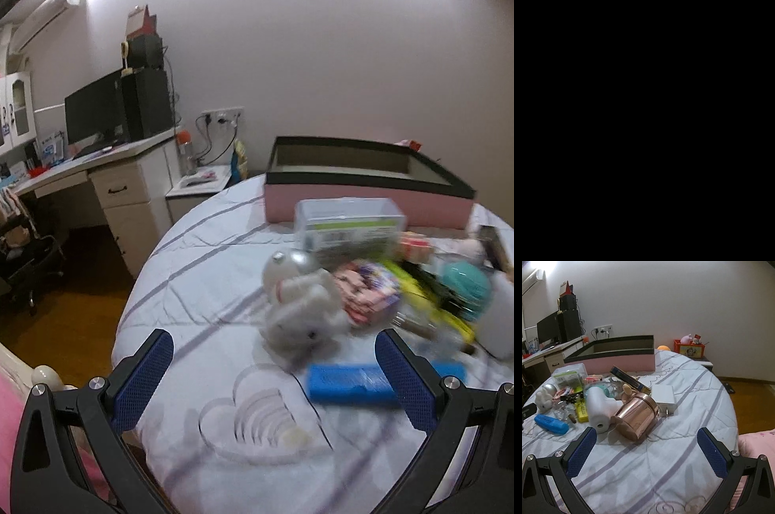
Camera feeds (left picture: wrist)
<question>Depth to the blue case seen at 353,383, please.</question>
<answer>about 4 in</answer>
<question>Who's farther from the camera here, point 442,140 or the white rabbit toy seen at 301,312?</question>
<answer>point 442,140</answer>
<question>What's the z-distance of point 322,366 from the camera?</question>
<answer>about 5 in</answer>
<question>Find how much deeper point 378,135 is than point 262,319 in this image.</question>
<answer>about 39 in</answer>
